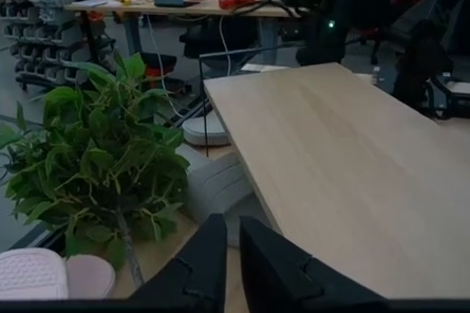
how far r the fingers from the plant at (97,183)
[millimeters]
254 mm.
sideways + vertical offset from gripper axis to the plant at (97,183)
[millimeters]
113 mm left and 67 mm down.
